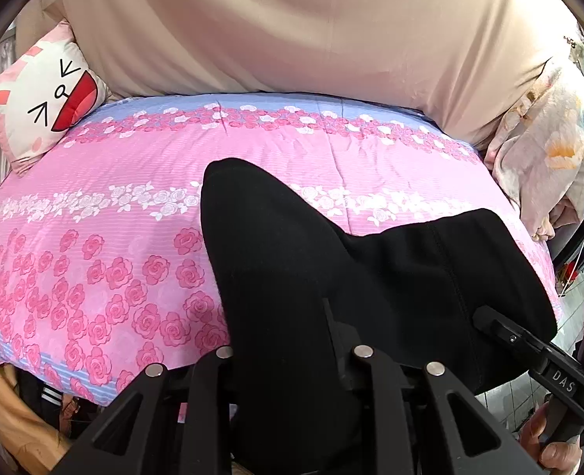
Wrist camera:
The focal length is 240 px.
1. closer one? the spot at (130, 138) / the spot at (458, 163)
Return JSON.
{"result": "spot at (130, 138)"}
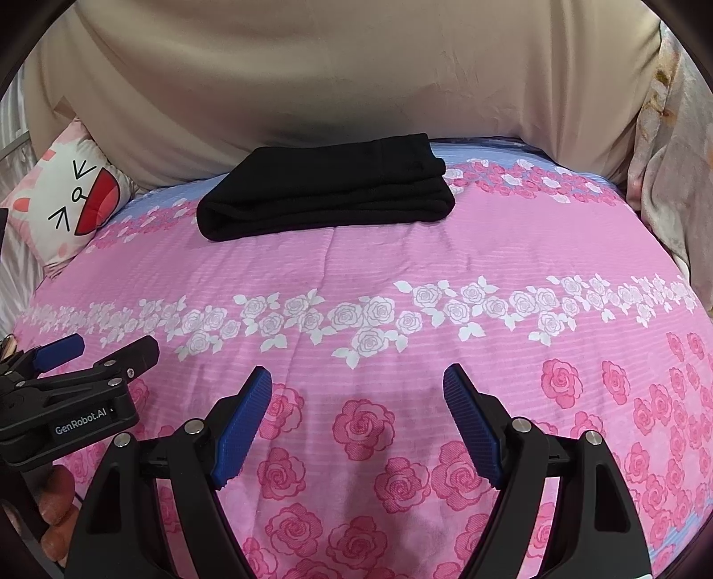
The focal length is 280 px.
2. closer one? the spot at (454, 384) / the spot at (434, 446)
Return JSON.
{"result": "spot at (454, 384)"}
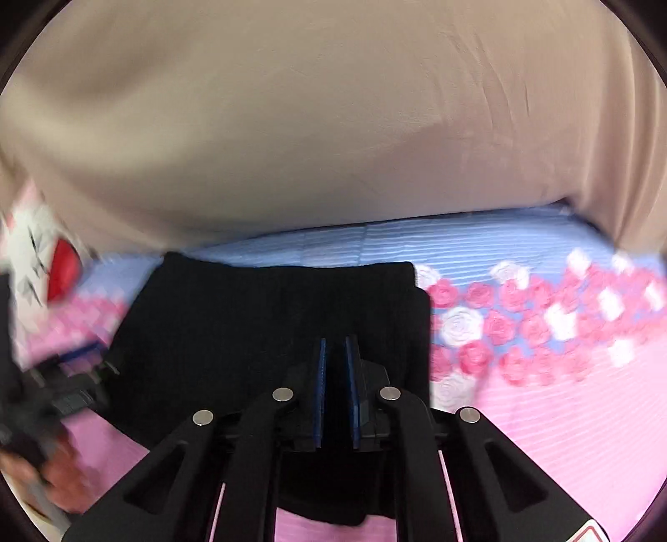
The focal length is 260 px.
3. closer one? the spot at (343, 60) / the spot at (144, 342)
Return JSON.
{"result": "spot at (343, 60)"}
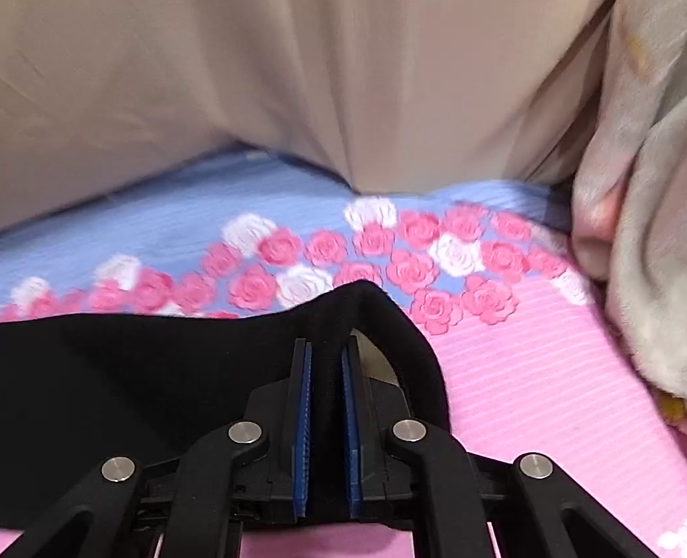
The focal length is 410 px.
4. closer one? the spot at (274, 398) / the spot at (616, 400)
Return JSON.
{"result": "spot at (274, 398)"}
